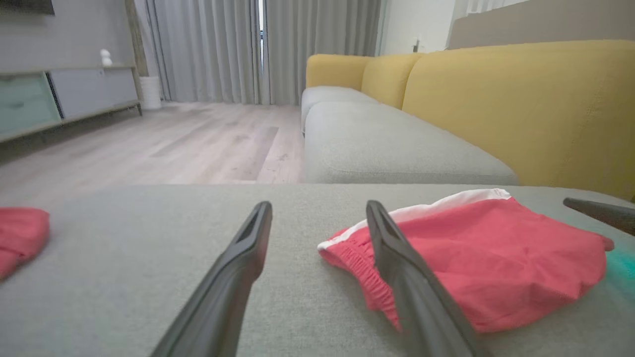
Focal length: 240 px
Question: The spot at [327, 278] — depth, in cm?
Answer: Somewhere near 22.1 cm.

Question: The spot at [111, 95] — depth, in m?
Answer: Somewhere near 2.069 m.

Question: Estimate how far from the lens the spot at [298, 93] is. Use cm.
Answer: Roughly 351.6 cm.

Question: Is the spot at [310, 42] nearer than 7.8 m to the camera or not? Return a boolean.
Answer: True

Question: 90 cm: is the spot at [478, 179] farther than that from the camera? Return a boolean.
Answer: False

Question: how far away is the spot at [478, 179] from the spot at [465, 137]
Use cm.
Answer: Around 40.1 cm, point to point.

